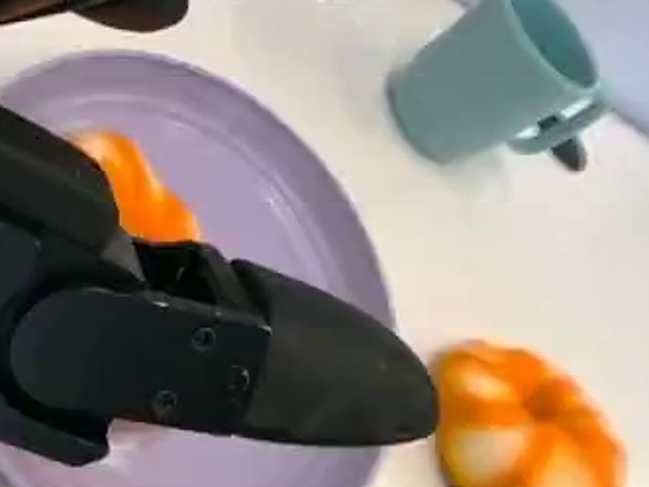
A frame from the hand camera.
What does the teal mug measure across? Approx. 11.1 cm
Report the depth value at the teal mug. Approx. 40.3 cm
